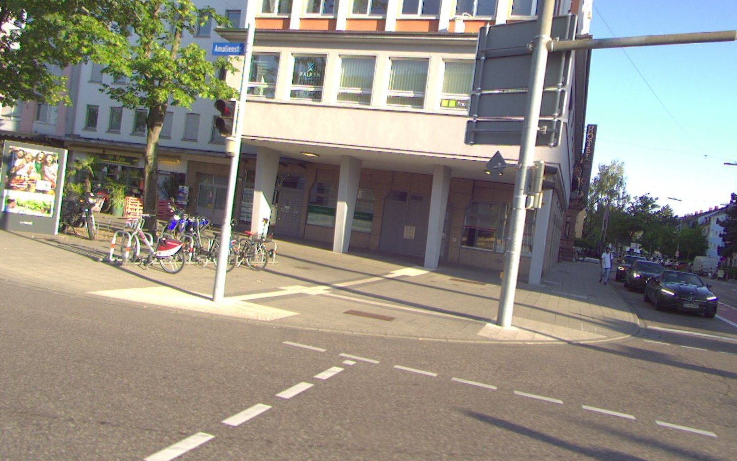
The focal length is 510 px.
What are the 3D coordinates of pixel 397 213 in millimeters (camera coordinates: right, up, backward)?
(1460, 838, -25426)

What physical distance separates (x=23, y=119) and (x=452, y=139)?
31.8 m

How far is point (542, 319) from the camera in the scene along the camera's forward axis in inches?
434

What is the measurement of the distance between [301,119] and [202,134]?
12651 mm

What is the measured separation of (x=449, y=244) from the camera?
24.3 metres

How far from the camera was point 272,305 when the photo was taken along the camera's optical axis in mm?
9097

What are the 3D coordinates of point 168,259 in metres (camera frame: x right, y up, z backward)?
(-4.10, -0.57, -10.90)

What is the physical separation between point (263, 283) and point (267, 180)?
12629mm

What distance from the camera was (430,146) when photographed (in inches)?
706

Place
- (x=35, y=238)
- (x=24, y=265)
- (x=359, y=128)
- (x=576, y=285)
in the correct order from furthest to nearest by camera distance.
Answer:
1. (x=576, y=285)
2. (x=359, y=128)
3. (x=35, y=238)
4. (x=24, y=265)

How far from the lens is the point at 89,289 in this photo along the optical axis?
8332mm

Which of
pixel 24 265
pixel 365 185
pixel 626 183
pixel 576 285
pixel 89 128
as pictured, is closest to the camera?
pixel 24 265

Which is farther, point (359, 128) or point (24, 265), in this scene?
point (359, 128)

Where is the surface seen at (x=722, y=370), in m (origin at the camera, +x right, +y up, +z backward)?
(5.83, -2.22, -7.90)

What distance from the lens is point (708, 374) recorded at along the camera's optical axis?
7.53m

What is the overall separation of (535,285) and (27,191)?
16.3 meters

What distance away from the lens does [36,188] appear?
14767 mm

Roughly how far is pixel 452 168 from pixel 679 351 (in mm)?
12204

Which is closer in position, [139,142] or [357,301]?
[357,301]

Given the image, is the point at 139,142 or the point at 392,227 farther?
the point at 139,142

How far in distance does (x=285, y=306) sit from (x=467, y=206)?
647 inches

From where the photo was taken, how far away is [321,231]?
27.2 m

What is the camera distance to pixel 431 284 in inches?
605
